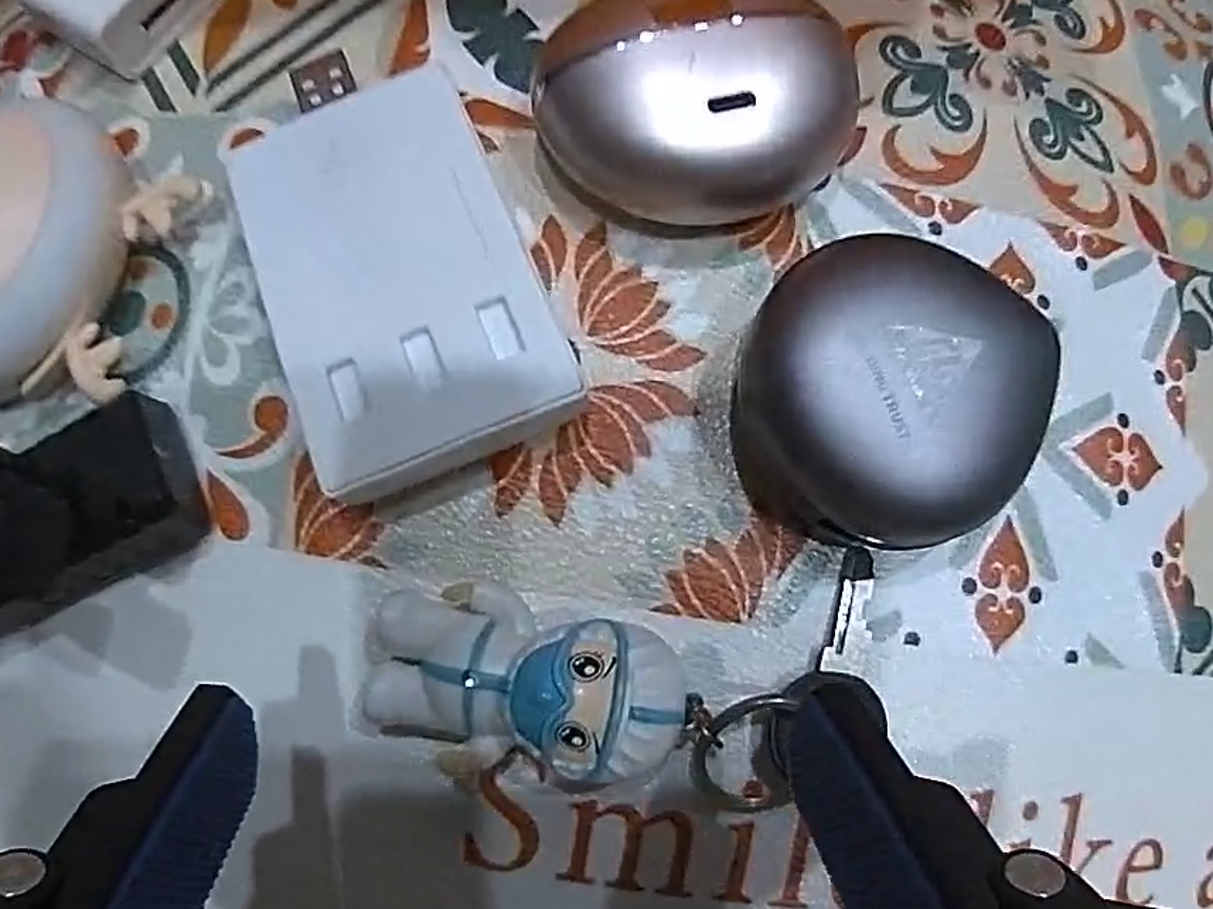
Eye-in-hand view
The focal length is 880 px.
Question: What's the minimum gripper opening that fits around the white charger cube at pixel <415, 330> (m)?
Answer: approx. 0.047 meters

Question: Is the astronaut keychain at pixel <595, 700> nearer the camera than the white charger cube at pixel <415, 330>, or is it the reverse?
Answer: the astronaut keychain

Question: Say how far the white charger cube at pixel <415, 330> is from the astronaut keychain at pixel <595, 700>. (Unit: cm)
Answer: approx. 6.8 centimeters

